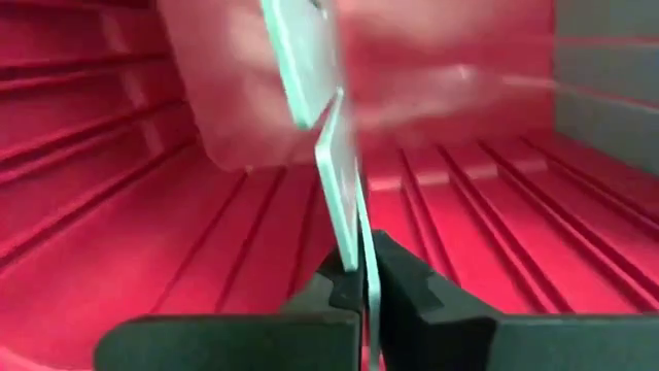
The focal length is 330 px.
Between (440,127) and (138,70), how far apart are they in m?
0.22

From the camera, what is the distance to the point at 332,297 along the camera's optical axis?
63 millimetres

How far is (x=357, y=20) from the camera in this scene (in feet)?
0.79

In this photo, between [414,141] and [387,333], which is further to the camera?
[414,141]

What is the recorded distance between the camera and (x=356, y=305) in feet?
0.20

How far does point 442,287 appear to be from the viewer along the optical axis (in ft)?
0.22

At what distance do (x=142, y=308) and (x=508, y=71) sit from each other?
0.906 ft

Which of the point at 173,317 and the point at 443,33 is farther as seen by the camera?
the point at 443,33

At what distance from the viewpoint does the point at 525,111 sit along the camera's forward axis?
25.5 centimetres

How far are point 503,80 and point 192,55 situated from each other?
9.27 inches

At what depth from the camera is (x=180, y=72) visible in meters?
0.25

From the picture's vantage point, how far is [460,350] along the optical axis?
0.04 metres

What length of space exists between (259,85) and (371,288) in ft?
0.69

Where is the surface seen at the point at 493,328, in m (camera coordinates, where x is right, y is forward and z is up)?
(0.017, 0.036, -0.015)

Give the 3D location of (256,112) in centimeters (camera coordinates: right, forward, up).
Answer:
(-6.0, 26.1, 5.8)

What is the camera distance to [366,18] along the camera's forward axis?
240 millimetres

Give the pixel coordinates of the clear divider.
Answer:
[308, 62]

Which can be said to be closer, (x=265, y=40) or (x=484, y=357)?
(x=484, y=357)
